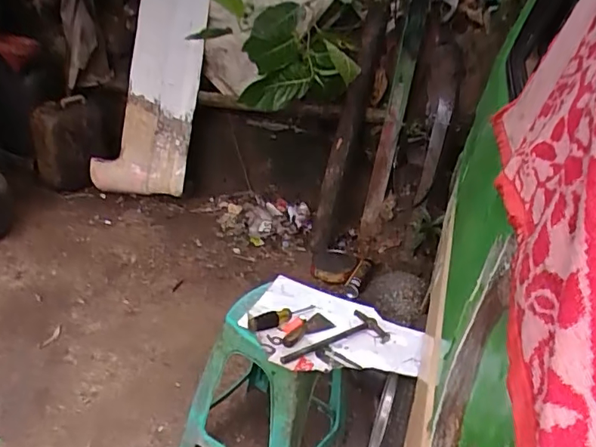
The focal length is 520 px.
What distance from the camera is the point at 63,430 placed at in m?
1.38

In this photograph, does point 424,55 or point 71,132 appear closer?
point 424,55

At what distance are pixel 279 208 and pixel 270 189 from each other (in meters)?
0.10

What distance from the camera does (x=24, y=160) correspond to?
2.50 meters

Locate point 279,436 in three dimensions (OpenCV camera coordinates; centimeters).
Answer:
(-4.0, 47.2, 115.9)

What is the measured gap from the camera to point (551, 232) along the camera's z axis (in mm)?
430

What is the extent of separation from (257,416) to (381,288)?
69.6 cm

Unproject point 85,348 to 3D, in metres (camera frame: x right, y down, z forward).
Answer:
(-0.670, 0.395, 1.651)

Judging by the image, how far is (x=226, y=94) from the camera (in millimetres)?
2576

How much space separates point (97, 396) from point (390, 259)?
1224 millimetres

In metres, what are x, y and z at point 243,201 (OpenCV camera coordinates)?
(-0.263, -0.108, 2.530)

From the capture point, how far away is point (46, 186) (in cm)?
252.6

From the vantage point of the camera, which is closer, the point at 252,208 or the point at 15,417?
the point at 15,417

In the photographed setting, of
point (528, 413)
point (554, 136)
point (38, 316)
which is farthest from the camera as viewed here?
point (38, 316)

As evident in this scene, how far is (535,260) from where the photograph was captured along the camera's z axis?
44.1 cm

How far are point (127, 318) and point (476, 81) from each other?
1.45 metres

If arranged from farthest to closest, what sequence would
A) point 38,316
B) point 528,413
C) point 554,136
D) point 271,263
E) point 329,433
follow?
1. point 271,263
2. point 38,316
3. point 329,433
4. point 554,136
5. point 528,413

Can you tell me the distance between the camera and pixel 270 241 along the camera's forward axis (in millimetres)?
2299

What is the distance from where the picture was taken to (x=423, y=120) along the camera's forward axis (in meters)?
1.97

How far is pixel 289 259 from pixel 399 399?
1157 mm

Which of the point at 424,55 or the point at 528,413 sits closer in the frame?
the point at 528,413

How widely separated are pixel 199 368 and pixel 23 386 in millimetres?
492

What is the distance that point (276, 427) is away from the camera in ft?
3.79
